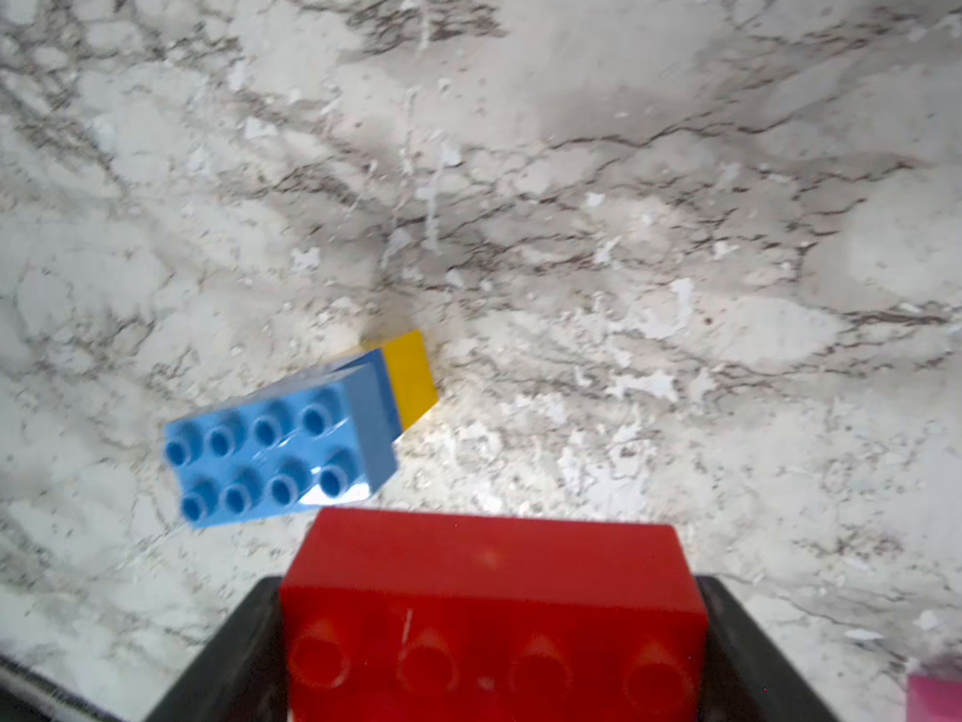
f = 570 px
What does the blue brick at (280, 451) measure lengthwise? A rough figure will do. About 7 cm.
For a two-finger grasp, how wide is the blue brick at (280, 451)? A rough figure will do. About 3 cm.
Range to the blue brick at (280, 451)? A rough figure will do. About 16 cm.
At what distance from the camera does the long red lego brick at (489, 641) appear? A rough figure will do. About 9 cm.
